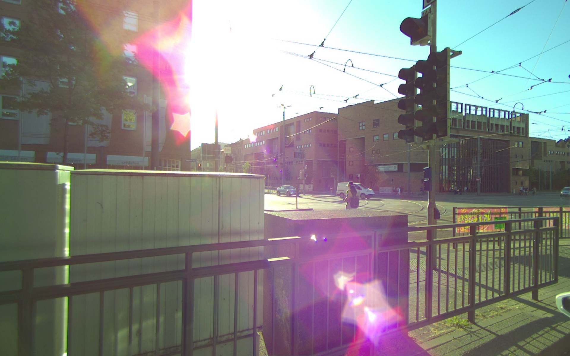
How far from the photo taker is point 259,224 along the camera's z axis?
10891mm

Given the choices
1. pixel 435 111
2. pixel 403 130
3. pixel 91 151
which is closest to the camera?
pixel 435 111

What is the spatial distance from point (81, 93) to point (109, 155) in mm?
13975

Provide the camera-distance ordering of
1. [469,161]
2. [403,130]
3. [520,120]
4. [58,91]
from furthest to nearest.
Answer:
[520,120]
[469,161]
[58,91]
[403,130]

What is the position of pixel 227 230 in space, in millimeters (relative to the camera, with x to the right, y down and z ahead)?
(-1961, 1579, 9607)

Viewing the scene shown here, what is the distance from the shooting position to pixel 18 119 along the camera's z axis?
71.1ft

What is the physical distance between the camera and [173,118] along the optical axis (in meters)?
27.0

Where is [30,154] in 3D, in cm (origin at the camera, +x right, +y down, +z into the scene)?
(-1910, -184, 2176)

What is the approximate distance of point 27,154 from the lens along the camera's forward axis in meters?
21.7

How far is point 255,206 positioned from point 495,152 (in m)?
70.5

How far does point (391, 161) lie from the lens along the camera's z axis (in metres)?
66.8

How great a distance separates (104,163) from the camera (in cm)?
2431

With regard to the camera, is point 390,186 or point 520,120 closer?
point 390,186

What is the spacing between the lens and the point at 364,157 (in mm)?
70739

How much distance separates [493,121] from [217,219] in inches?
3237

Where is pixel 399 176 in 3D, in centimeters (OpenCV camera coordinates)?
(2448, -81, 6380)

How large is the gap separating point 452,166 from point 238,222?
6589 cm

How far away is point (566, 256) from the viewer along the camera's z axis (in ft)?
20.1

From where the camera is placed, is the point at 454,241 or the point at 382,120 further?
the point at 382,120

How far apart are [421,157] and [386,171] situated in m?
7.48

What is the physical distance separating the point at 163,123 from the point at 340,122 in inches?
2243

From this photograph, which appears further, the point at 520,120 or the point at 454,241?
the point at 520,120

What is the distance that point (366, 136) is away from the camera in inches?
2770
